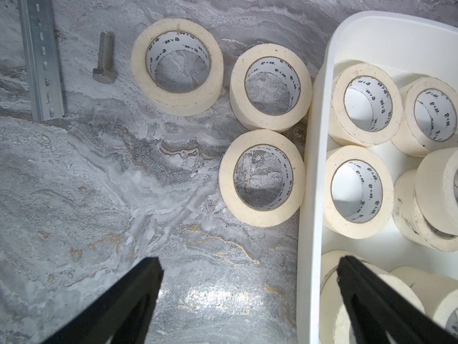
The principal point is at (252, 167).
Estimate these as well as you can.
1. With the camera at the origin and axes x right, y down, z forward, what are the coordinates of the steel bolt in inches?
[-7.3, -3.9, 9.8]
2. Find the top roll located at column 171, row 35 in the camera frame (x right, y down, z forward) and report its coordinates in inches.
[-4.1, -6.0, 10.2]
